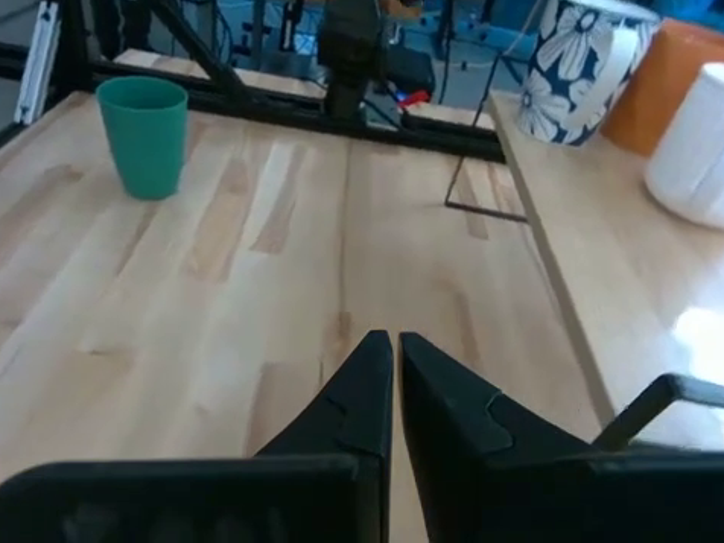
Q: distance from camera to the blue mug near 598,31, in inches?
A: 13.6 in
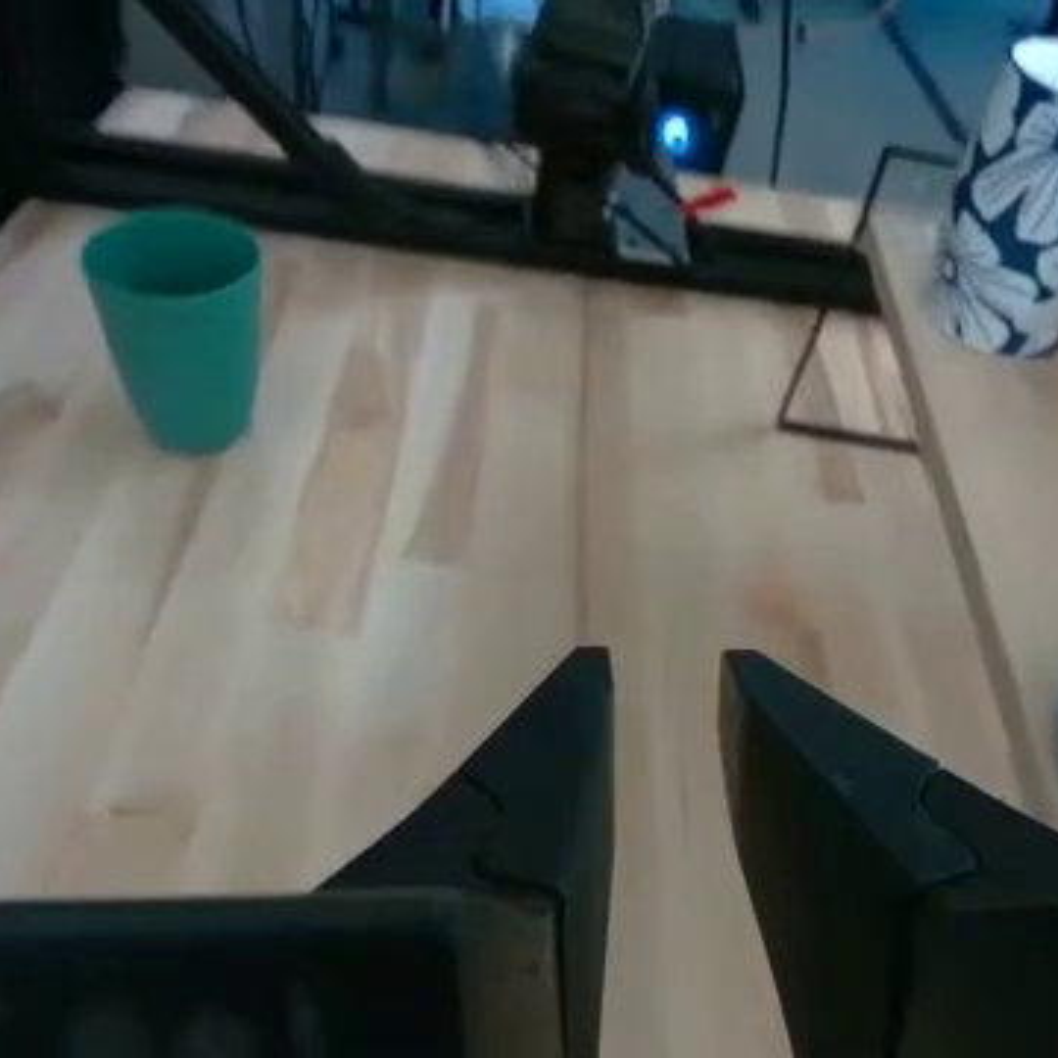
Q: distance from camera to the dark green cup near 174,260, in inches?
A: 18.4 in
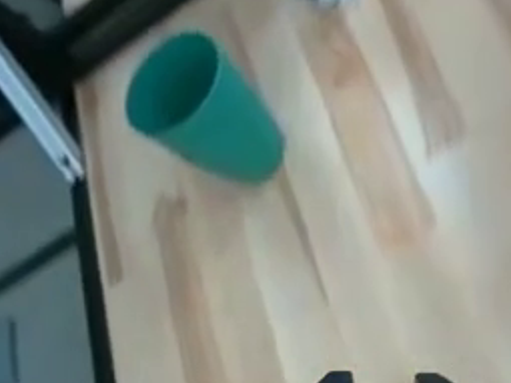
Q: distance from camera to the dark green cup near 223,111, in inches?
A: 16.2 in
